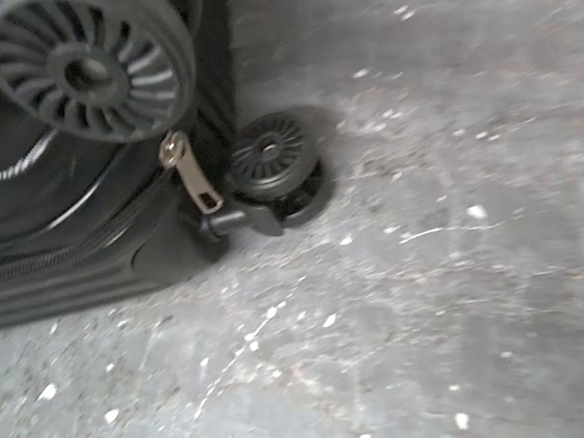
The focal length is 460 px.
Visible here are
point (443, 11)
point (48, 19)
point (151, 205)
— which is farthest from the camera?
point (443, 11)

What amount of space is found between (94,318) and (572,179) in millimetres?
305

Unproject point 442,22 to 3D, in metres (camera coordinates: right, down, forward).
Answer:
(0.103, -0.123, 0.301)

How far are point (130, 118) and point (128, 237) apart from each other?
0.082 meters

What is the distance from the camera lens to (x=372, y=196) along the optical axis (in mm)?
276

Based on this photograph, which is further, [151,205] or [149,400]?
[149,400]

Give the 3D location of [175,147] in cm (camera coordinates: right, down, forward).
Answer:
(-5.3, -3.1, 22.8)

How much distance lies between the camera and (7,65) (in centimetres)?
14.8

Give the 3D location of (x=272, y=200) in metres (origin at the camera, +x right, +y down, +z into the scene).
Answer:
(-0.009, -0.010, 0.265)

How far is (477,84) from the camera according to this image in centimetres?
27.6

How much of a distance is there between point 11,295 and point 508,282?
26.1cm

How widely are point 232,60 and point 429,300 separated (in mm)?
224

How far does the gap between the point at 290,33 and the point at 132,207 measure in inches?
7.27

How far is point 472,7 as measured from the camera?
297mm

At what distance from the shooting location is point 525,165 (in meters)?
0.246

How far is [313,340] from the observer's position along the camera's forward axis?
0.849 ft

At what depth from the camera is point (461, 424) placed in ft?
0.702

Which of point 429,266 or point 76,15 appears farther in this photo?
point 429,266

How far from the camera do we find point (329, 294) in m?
0.265

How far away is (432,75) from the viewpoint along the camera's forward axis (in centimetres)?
29.0

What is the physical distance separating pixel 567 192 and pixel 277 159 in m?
0.161

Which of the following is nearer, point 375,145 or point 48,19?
point 48,19

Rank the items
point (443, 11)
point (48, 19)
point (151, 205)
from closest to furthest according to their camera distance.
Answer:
point (48, 19) < point (151, 205) < point (443, 11)
